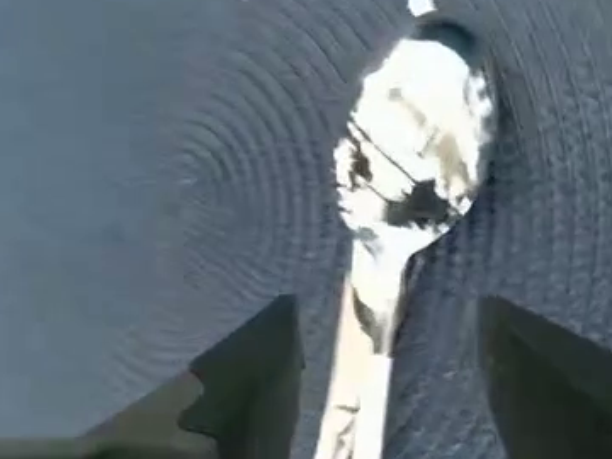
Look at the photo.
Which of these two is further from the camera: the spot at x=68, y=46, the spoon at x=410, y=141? spot at x=68, y=46
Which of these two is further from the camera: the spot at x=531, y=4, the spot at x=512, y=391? spot at x=531, y=4
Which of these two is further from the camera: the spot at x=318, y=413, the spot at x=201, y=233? spot at x=201, y=233
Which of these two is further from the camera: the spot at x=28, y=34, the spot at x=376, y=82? spot at x=28, y=34
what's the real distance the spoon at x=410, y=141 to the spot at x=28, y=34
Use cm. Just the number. 18.2
